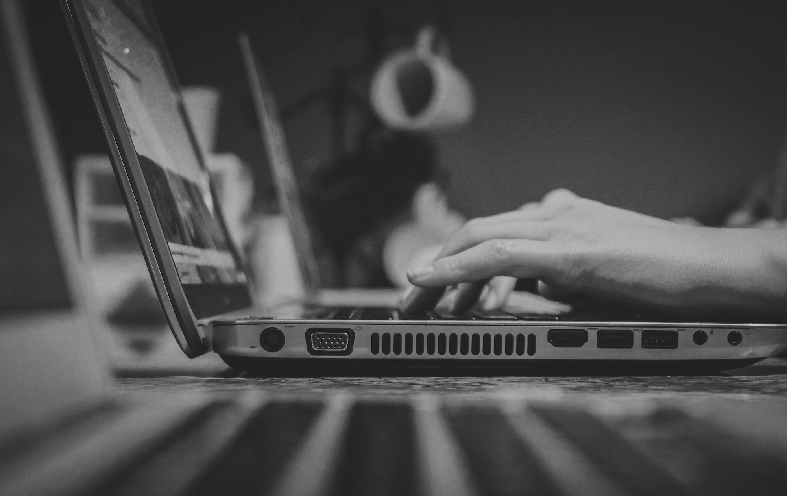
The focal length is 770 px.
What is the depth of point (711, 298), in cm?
25.1
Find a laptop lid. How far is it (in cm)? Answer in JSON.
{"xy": [280, 167], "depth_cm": 53.6}
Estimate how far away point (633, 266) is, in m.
0.253
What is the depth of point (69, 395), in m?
0.189
